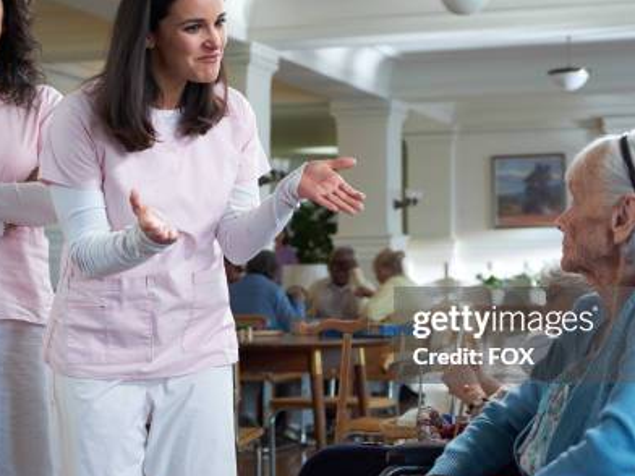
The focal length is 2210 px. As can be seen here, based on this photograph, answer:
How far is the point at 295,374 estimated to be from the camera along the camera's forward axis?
12.6 m

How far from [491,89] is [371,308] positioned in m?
8.45

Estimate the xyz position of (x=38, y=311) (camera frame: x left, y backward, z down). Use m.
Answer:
(0.55, -4.38, 0.15)

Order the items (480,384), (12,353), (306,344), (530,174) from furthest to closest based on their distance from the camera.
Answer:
(530,174) → (306,344) → (480,384) → (12,353)

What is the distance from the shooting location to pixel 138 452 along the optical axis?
3520mm

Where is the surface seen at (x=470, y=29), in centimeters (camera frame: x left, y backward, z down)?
(-118, -1704, -161)

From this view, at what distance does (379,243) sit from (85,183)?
64.1ft

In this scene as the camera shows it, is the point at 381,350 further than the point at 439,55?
No

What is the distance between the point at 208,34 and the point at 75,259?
425 millimetres

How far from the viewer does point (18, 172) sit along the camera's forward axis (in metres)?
4.38

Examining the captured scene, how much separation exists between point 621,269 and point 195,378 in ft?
2.41

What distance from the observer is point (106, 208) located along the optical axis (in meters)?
3.53

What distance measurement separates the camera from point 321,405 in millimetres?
11105

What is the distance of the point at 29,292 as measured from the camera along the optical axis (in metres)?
4.37

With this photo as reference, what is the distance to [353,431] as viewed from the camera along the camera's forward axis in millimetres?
9305

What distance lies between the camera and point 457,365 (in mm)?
4663

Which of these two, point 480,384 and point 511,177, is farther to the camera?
point 511,177

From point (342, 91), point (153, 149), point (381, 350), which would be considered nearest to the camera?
point (153, 149)

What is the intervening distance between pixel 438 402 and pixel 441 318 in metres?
3.25

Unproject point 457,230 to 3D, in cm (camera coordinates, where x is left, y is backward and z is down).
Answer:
(-180, -2841, -9)

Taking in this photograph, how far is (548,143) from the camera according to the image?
27856 millimetres

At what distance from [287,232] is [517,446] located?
21920 mm

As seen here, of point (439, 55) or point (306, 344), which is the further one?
point (439, 55)
